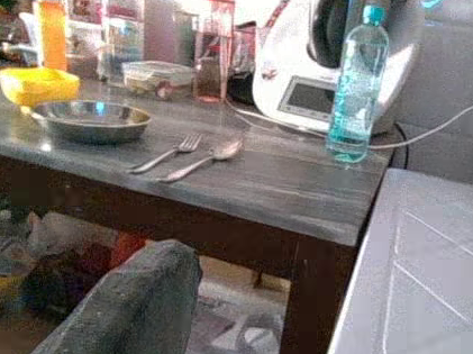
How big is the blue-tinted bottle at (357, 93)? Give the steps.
Physical span ≈ 23.1 cm
Endpoints: (345, 161), (374, 6)
Span in the image = √((374 − 345)² + (161 − 6)²) = 158 px
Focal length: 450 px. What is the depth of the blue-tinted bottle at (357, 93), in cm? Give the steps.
Distance from the camera = focal length × physical span ÷ span in the image = 450 × 23.1 ÷ 158 = 65.8 cm
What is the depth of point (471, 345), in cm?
32.0
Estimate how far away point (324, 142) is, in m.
0.84
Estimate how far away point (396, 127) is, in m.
1.06
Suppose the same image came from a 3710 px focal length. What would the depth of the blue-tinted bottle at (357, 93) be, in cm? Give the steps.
Distance from the camera = focal length × physical span ÷ span in the image = 3710 × 23.1 ÷ 158 = 542.4 cm
